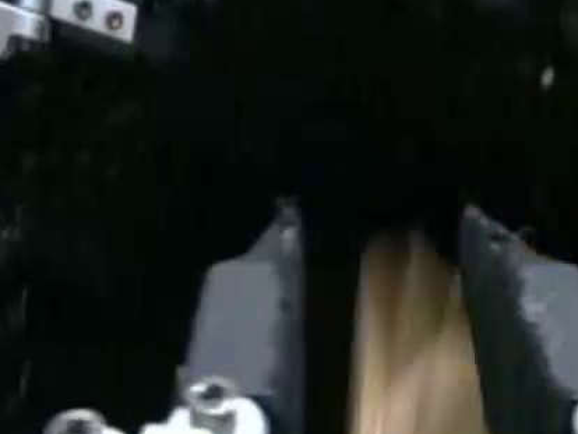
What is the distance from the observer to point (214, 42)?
9.90 inches

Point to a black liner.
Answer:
(353,14)

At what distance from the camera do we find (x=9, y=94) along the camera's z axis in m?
0.233

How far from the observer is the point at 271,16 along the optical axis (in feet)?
0.814

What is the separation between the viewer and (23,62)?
23.2 centimetres
